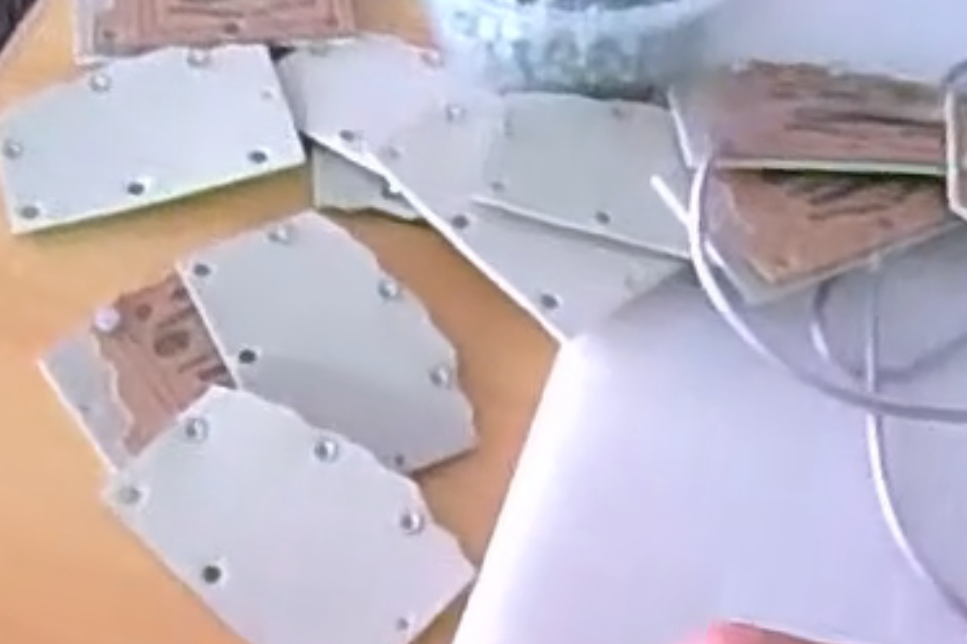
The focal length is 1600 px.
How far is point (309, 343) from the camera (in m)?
0.42
